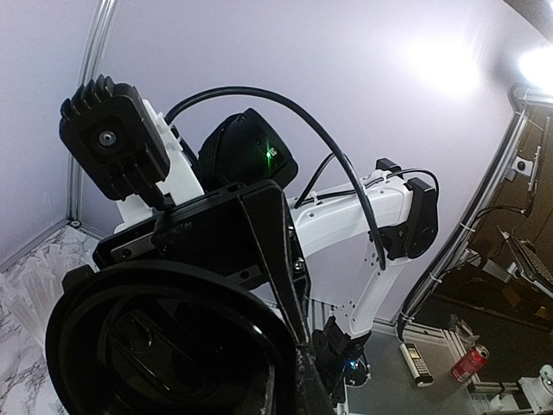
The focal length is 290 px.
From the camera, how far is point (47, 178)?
561mm

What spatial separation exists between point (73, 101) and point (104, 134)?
0.78 inches

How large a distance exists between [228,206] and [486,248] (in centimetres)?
81.7

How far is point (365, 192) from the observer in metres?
0.320

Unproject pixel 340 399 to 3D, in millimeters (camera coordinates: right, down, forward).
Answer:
(119, 379, 507)

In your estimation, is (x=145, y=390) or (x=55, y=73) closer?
(x=145, y=390)

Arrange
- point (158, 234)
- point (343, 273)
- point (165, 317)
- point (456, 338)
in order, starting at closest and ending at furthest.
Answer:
point (165, 317) < point (158, 234) < point (343, 273) < point (456, 338)

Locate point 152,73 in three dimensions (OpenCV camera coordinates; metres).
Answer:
(-0.297, -0.322, 0.572)

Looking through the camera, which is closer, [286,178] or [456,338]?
[286,178]

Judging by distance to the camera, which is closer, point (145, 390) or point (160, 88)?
point (145, 390)

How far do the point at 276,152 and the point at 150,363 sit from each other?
0.563 feet

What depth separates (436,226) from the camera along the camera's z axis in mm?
366

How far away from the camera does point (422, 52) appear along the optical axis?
519 millimetres

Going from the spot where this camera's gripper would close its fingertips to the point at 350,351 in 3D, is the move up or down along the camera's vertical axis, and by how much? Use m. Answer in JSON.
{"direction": "down", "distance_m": 0.209}

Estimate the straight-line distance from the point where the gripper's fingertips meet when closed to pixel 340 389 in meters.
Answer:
0.552

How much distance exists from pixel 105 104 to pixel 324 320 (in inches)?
29.02

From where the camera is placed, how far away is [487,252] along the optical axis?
67.8 centimetres

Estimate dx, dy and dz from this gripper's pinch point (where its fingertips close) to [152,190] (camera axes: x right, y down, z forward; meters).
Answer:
(-0.070, -0.065, 0.052)

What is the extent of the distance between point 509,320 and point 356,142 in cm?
332.9

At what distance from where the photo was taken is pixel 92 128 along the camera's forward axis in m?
0.099

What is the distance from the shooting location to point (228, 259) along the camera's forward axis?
0.159 meters

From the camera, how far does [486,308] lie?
8.174 ft

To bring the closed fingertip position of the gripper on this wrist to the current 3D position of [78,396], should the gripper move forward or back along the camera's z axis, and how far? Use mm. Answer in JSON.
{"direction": "back", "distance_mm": 20}

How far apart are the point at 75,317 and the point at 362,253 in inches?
28.00

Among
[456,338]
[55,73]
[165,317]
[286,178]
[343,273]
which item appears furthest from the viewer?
[456,338]

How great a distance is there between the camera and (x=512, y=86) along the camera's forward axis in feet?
1.635

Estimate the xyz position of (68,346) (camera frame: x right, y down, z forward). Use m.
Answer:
(-0.069, 0.043, 0.070)
